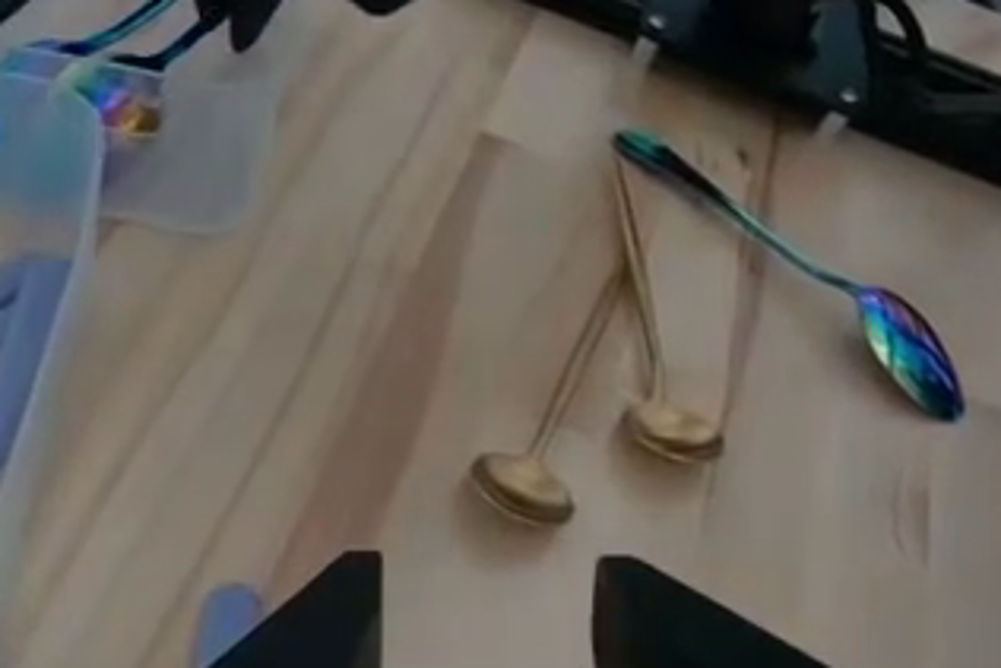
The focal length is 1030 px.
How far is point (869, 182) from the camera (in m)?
0.532
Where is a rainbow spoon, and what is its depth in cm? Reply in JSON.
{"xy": [904, 346], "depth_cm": 44.7}
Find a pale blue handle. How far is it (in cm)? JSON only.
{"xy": [39, 296], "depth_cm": 36.8}
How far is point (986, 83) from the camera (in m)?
0.568
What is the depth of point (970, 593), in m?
0.399
